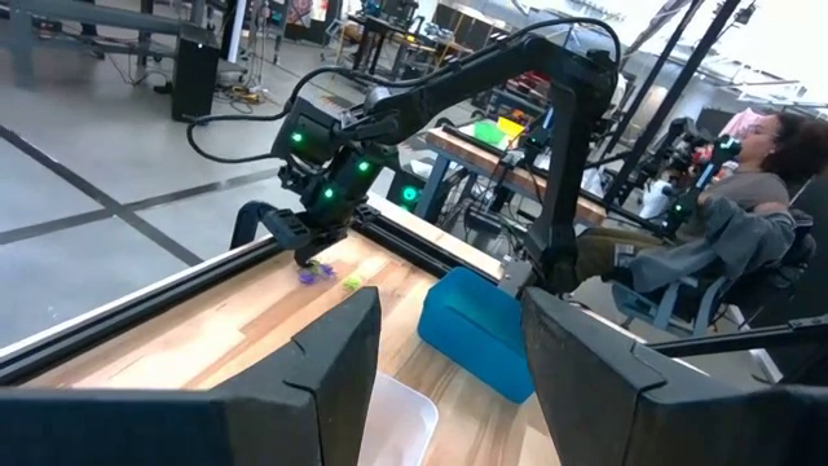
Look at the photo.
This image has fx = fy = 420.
Horizontally, the teal bin near (x=475, y=338) is offset from the gripper to the right.
Measured in the wrist cam image, the teal bin near (x=475, y=338)'s vertical distance from the end effector's aim line is 24 cm down.
The fingertips would draw even with the teal bin near (x=475, y=338) after a forward move of 35 cm.
